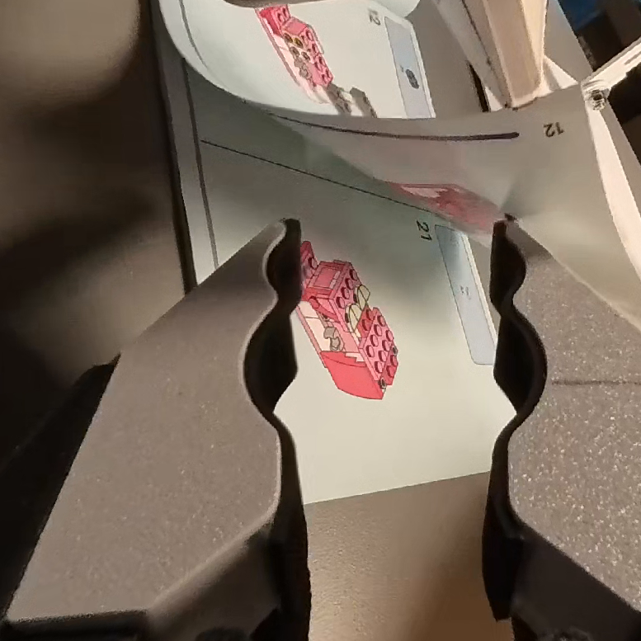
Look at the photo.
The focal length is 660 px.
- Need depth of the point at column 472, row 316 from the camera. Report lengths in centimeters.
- 23.4 centimeters
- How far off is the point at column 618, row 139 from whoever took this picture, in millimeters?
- 447 millimeters
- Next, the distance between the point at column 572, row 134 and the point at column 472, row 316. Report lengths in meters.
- 0.131 meters
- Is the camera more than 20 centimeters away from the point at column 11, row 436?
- No
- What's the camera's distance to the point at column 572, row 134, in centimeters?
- 10.7 centimeters
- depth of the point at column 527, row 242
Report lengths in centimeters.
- 11.9 centimeters
